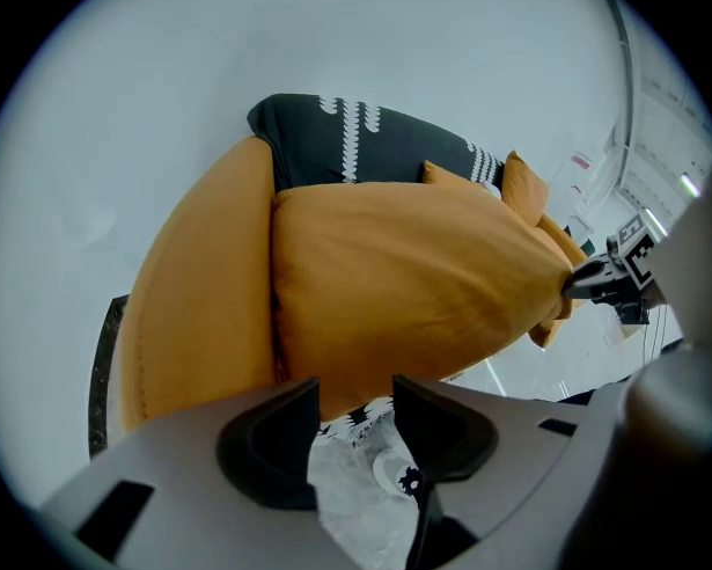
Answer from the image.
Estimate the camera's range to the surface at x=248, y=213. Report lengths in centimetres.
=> 15.7 centimetres
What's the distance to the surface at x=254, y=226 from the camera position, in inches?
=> 6.1 inches
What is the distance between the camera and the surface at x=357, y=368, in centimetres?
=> 12.2 centimetres
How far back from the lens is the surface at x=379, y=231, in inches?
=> 7.0 inches
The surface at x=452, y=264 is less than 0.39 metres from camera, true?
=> yes
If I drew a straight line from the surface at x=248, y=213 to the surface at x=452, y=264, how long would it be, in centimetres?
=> 21.0 centimetres
